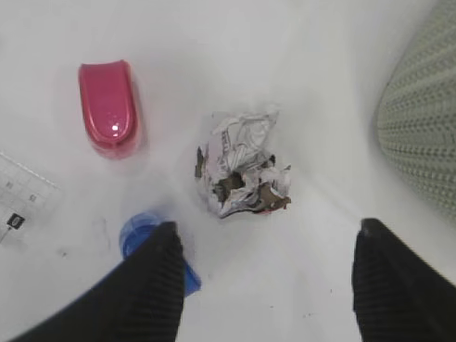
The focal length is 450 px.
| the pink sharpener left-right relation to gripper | left |
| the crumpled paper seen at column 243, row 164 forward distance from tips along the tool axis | 0.068 metres |
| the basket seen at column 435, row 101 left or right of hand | right |
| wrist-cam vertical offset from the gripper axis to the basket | up 0.018 metres |
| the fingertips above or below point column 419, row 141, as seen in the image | below |
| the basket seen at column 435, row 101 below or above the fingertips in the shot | above |
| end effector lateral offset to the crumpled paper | left 0.008 metres |
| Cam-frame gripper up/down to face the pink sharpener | up |
